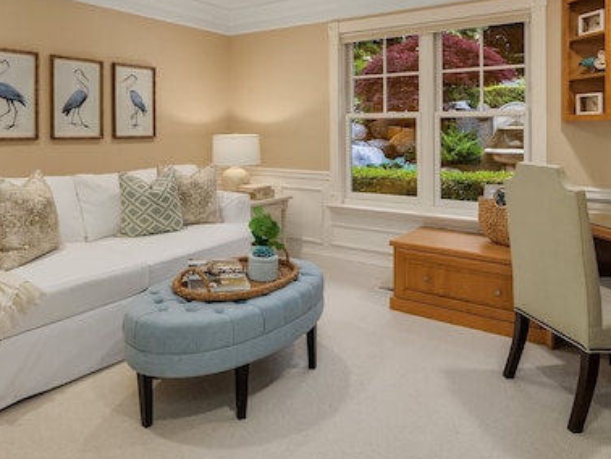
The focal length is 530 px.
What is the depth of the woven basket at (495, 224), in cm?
350.0
